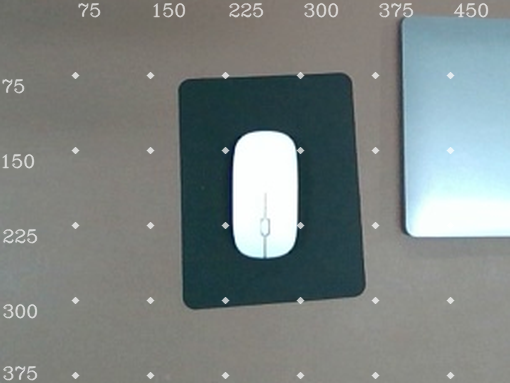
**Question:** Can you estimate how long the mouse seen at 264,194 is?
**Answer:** 11.4 cm

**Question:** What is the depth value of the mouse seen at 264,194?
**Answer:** 59.2 cm

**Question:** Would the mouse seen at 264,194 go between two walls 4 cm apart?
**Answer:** no

